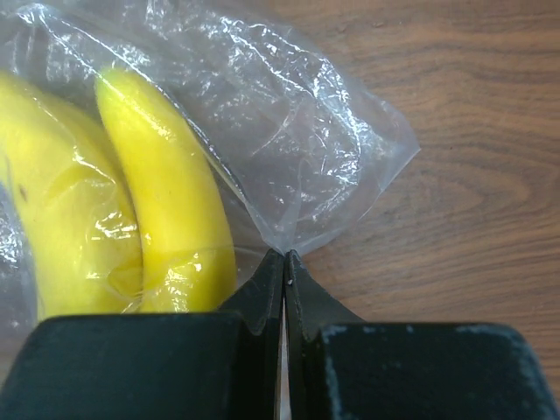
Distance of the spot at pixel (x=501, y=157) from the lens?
roughly 20.1cm
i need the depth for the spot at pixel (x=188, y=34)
roughly 18.0cm
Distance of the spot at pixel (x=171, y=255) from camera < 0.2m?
yep
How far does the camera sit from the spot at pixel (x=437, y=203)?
roughly 20.7cm
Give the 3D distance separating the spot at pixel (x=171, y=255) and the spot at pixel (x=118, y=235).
roughly 2.3cm
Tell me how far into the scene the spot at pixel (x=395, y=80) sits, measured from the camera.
roughly 19.1cm
